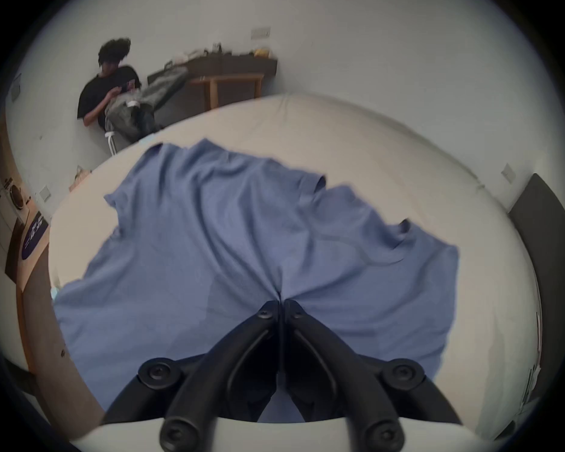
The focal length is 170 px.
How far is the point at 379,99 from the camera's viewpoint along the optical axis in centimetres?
81.1

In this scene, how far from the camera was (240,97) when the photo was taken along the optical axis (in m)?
0.840

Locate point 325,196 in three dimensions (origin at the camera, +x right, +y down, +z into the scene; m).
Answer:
(0.053, -0.037, 0.207)

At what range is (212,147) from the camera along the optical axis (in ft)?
0.840

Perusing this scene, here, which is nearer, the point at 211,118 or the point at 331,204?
the point at 331,204

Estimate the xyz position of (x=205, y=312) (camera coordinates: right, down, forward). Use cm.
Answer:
(-6.8, 7.7, 13.0)

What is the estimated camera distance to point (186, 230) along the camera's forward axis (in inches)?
6.93

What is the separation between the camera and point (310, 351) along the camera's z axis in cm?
6.4

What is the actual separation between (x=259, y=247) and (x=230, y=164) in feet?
0.471

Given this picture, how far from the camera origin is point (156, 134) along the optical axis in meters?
0.350

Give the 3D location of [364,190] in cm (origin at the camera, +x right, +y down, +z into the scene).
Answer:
(13.5, -5.8, 25.7)

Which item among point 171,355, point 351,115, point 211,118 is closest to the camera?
point 171,355

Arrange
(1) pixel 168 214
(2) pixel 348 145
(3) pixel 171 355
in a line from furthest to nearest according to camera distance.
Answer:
(2) pixel 348 145, (1) pixel 168 214, (3) pixel 171 355

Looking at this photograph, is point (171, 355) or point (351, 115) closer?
point (171, 355)

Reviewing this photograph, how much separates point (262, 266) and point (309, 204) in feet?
0.301

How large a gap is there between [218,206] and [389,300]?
21.8cm

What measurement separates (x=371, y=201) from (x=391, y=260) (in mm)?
107

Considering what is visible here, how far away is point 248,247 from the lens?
163 mm

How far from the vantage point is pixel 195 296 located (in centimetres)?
13.8

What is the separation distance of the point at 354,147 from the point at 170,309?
46.1 centimetres

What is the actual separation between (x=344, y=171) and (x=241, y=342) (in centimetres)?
29.5

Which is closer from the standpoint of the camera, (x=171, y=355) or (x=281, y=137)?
(x=171, y=355)

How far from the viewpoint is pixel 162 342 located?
104mm
